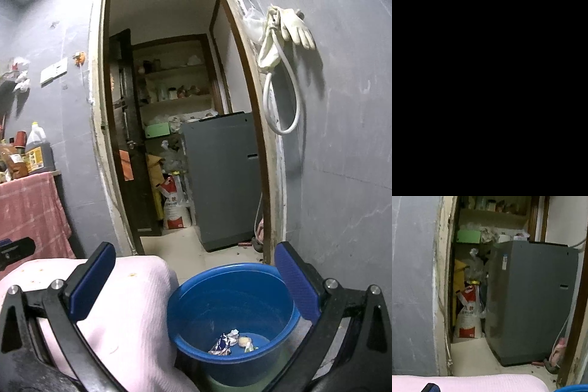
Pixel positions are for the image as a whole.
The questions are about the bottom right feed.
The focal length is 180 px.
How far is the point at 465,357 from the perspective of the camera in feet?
4.320

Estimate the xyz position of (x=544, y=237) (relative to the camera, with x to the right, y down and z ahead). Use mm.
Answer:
(541, -618, 1762)

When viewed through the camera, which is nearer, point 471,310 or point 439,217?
point 439,217

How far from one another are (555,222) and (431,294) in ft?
4.527

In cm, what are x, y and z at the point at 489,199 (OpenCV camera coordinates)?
(-4.4, -106.4, 181.7)

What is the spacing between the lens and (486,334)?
1.590 m

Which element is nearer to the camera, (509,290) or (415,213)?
(415,213)

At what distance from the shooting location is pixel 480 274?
1.685 metres

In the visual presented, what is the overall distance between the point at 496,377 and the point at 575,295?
104.0 centimetres

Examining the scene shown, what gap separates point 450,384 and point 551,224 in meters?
1.708

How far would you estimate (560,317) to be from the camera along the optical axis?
1179 millimetres

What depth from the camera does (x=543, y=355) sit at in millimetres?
1223

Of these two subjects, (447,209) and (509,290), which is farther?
(509,290)

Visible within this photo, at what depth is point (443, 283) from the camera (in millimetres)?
657

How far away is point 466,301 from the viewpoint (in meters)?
1.594

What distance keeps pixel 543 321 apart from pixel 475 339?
715mm

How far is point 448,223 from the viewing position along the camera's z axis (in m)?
0.631
